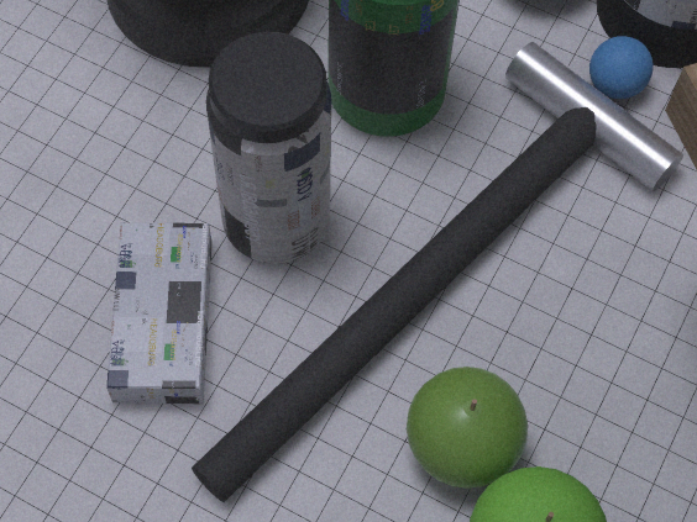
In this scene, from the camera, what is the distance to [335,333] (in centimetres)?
72.0

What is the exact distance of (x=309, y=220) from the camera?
723mm

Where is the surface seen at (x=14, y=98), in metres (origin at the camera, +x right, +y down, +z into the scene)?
(-0.200, -0.098, 0.806)

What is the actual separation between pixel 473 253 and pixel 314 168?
0.383 ft

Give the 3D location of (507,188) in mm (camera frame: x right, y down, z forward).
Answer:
(88, -40, 756)

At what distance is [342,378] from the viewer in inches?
28.01

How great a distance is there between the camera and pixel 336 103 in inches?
31.09

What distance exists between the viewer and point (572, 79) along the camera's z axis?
0.787 metres

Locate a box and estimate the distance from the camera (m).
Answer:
(160,314), 0.720 m

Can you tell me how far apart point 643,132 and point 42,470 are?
0.380m

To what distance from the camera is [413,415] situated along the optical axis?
2.235 feet

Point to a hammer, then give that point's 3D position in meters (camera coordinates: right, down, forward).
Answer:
(445, 257), at (0.053, -0.002, 0.737)

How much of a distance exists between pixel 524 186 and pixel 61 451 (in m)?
0.291

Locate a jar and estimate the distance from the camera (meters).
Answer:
(271, 145), 0.646 meters

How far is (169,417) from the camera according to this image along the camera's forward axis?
0.720 metres

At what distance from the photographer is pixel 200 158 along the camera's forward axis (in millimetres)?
790

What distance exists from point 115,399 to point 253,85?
0.192 metres
